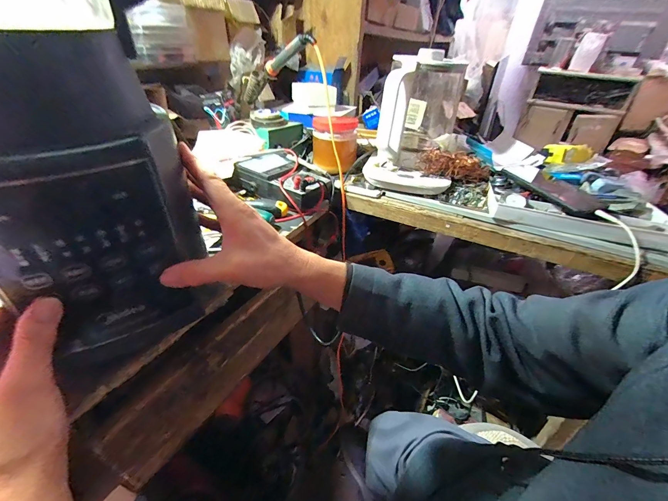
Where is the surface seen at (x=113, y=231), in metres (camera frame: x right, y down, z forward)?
(-0.169, -0.015, 0.237)

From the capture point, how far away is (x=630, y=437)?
0.655 feet

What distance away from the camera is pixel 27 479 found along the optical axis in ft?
0.62

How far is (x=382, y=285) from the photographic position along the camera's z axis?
1.067ft

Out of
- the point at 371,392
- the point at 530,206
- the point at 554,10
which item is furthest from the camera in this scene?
the point at 554,10

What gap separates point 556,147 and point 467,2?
1.63 m

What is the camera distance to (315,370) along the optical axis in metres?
0.85

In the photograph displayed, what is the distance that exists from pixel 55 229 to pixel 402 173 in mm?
512

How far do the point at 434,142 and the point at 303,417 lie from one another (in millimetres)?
796

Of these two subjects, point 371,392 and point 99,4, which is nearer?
point 99,4

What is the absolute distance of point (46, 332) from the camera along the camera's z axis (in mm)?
228

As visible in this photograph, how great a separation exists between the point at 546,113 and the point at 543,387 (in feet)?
8.89

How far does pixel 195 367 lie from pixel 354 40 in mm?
994

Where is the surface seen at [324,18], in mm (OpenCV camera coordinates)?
(-28, -716, 953)

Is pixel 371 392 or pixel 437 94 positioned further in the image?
pixel 371 392

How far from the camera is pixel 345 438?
906 mm

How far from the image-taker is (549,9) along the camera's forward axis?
6.646 feet

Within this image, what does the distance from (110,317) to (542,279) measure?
884 mm

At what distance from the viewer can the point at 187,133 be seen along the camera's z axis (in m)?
0.68

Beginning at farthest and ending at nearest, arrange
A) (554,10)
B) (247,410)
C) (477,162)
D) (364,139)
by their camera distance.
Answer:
(554,10), (247,410), (364,139), (477,162)

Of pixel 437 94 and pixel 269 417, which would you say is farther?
pixel 269 417

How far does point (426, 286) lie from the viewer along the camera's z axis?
346mm

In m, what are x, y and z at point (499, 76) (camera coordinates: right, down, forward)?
(1.114, -1.171, 2.070)
